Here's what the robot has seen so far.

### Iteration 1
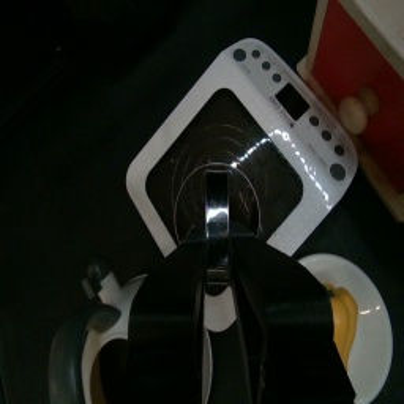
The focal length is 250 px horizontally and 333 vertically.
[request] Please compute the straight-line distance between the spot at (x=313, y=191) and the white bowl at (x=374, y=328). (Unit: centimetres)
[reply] 9.7 centimeters.

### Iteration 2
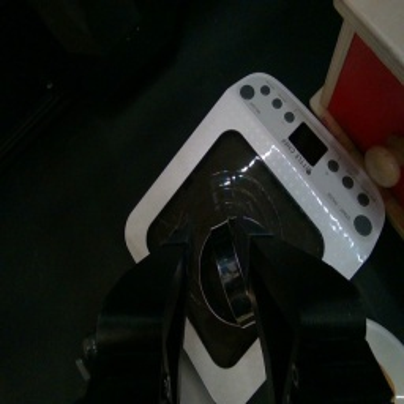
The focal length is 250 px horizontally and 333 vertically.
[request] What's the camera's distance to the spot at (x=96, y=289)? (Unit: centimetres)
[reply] 24.6 centimeters.
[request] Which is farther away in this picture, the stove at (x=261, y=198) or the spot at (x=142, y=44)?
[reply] The spot at (x=142, y=44).
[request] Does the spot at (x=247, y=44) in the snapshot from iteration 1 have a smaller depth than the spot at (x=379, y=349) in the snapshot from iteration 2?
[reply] No.
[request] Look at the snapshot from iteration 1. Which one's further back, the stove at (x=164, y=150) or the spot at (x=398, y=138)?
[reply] The stove at (x=164, y=150).
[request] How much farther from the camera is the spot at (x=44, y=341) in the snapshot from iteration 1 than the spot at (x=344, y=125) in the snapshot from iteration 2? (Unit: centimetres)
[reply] 6.5 centimeters.
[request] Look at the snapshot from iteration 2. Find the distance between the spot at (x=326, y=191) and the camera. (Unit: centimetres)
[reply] 18.9 centimeters.
